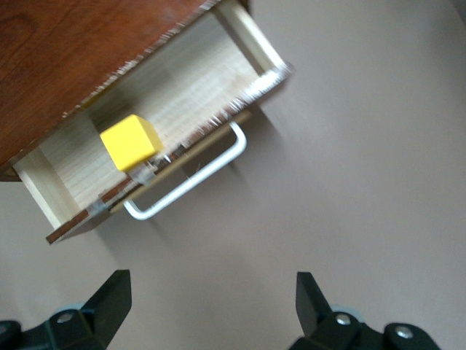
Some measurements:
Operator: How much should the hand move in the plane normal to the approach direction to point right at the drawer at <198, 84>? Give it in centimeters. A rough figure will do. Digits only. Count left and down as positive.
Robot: [3, -15]
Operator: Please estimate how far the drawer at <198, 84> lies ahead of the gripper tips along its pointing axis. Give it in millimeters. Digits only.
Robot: 213
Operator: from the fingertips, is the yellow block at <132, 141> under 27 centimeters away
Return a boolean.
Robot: True
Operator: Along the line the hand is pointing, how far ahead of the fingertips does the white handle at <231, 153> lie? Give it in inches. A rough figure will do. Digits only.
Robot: 7
